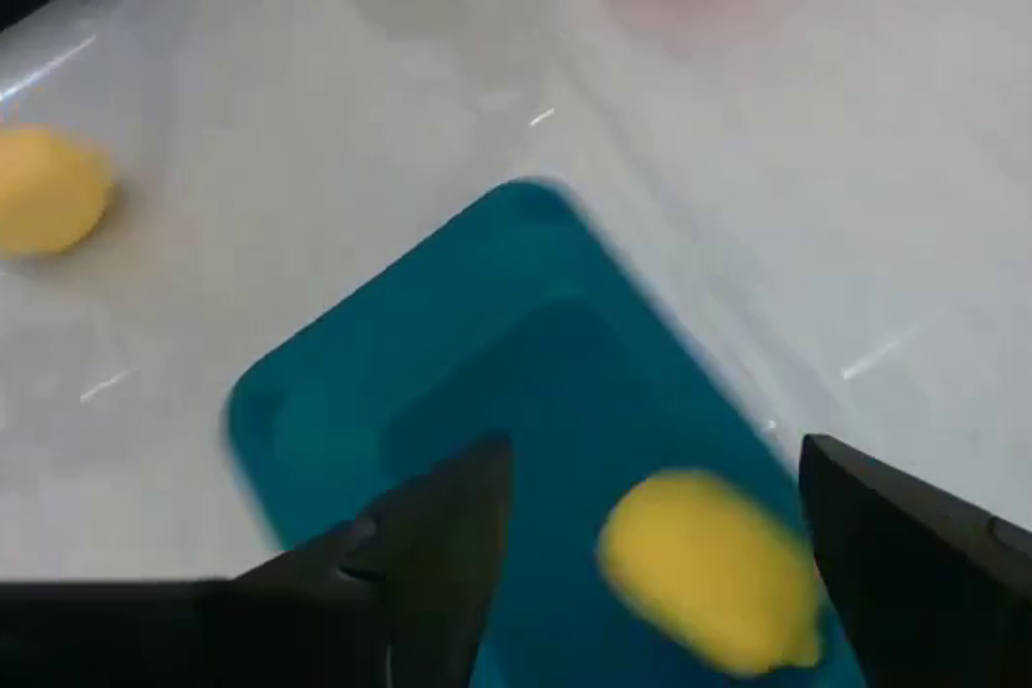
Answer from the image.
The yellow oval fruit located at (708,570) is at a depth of 6.8 inches.
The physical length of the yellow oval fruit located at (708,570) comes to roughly 2.8 inches.
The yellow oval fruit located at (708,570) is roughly 1.8 inches across.
